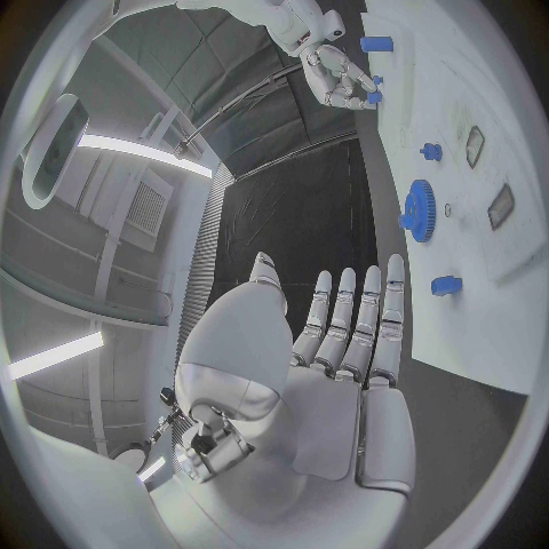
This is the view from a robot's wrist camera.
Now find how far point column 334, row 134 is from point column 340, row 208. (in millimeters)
Around 642 millimeters.
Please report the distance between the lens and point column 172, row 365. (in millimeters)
Somewhere near 1712 millimeters.
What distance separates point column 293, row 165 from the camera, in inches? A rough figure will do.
Roughly 44 inches.
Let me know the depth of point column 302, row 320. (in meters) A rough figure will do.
About 0.85 meters from the camera.
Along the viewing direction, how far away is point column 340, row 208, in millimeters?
Looks like 817 millimeters.
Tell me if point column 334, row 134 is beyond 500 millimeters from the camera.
Yes.
